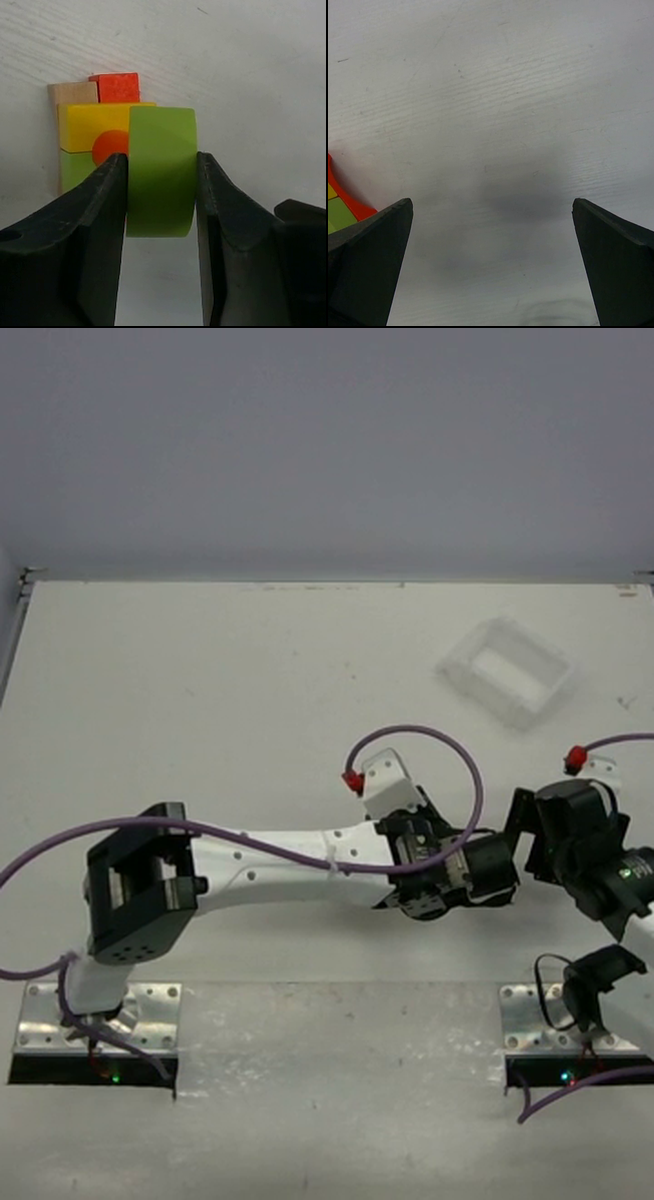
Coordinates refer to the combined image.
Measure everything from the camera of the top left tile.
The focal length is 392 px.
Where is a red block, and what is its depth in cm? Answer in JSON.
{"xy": [115, 86], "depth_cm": 23.6}
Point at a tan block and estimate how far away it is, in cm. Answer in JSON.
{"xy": [72, 92], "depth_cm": 22.5}
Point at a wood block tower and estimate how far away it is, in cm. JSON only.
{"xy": [97, 126], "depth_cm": 20.7}
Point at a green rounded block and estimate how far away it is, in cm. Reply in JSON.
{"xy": [160, 205], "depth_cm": 13.6}
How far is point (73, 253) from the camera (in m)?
0.068
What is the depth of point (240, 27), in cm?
30.0
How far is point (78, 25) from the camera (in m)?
0.247
